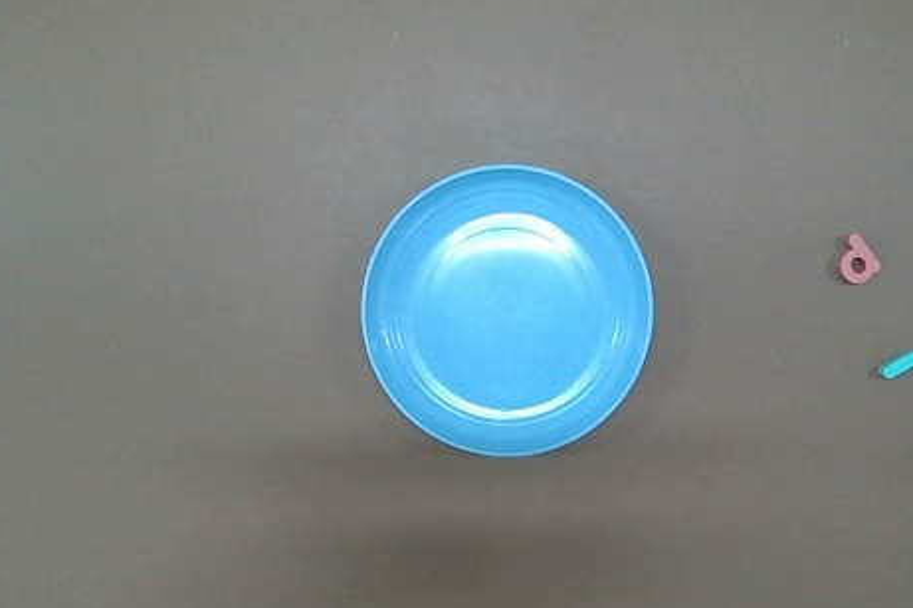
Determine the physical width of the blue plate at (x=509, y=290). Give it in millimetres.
Somewhere near 196 millimetres.
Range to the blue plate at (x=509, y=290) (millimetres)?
Estimated at 538 millimetres.
